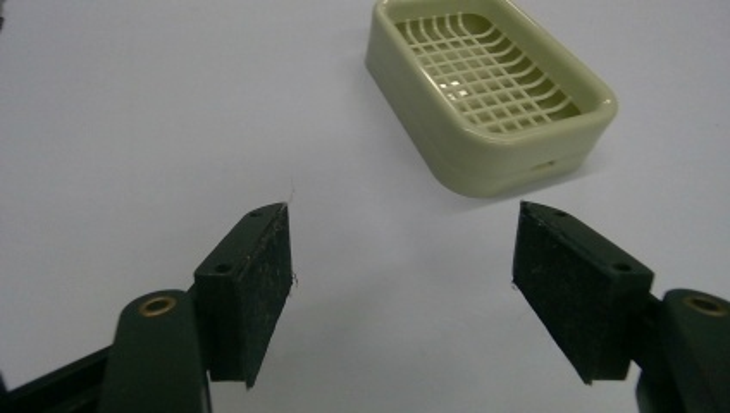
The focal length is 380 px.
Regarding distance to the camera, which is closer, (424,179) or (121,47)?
(424,179)

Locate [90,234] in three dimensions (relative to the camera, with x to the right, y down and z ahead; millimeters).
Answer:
(-106, 11, 143)

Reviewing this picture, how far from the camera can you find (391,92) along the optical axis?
7.67 inches

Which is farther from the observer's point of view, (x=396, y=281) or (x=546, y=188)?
(x=546, y=188)

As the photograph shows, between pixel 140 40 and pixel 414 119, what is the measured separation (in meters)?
0.169

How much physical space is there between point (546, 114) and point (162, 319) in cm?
18.5

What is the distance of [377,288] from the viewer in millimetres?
140

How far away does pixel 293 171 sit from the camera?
0.555 ft

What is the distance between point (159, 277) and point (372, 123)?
11.9 centimetres

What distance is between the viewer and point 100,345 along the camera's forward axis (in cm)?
12.1

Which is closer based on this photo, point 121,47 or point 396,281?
point 396,281

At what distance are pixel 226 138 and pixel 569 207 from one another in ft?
0.534

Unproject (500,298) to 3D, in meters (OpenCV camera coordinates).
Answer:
(0.051, 0.035, 0.142)

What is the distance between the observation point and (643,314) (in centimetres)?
6.7

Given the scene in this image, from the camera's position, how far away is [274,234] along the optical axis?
0.284 ft

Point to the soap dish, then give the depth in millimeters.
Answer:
(491, 92), 188 millimeters

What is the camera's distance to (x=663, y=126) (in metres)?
0.211

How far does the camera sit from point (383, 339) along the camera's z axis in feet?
0.424
